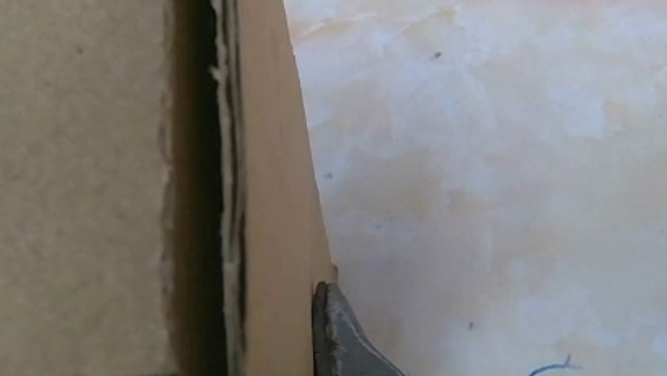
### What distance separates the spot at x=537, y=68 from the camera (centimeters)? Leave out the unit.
22.8

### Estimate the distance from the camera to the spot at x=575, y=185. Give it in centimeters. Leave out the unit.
21.3

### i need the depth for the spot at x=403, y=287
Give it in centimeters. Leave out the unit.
21.4

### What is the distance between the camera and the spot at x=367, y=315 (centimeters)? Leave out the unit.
21.3

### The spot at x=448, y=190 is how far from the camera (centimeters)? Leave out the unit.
22.1

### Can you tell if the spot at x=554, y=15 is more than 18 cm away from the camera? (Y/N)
Y

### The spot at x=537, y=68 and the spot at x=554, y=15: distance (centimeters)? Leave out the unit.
2.0

